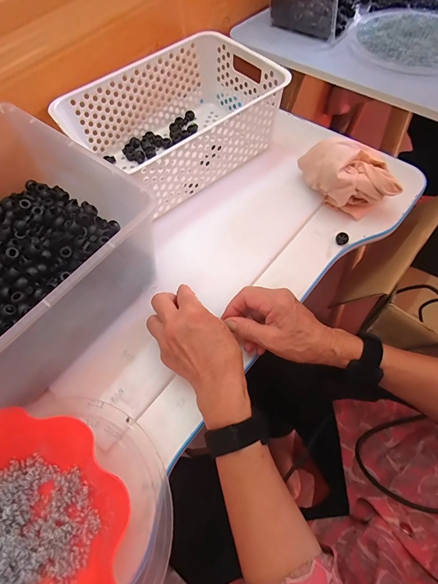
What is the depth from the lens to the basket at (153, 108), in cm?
50.7
